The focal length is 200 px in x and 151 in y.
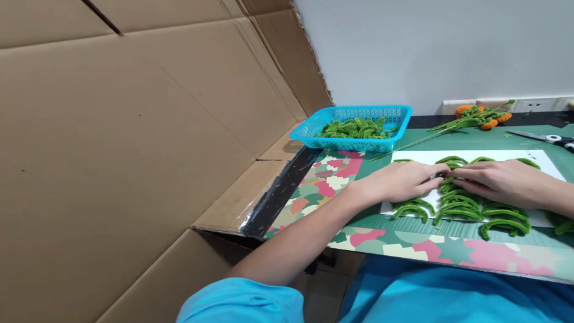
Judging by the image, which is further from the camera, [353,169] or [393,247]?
[353,169]

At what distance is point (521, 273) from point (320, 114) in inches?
23.89

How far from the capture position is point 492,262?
177 millimetres

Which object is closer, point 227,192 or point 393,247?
point 393,247

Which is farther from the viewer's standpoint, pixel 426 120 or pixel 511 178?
pixel 426 120

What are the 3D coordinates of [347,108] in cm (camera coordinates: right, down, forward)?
(17.1, -21.0, 58.6)

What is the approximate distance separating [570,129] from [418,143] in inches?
12.88

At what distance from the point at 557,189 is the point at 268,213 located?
0.452m

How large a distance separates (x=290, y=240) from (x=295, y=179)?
0.678 ft

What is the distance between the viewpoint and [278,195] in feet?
1.482

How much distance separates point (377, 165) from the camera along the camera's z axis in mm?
405

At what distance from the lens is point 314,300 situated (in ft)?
2.953

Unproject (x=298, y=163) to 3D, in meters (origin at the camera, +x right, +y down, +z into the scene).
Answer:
(0.027, 0.007, 0.521)

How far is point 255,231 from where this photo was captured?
1.295ft

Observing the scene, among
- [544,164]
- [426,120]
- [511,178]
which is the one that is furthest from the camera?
[426,120]

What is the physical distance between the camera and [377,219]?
0.986ft

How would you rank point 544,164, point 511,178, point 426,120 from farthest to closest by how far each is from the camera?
point 426,120 > point 544,164 > point 511,178

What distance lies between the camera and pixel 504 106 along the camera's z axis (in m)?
0.341

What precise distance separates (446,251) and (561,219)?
6.63 inches

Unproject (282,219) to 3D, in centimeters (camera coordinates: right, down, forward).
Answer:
(-0.5, 13.6, 39.2)

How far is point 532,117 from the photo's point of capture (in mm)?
329

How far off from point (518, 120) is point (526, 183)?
1.203ft

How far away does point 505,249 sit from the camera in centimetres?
17.8
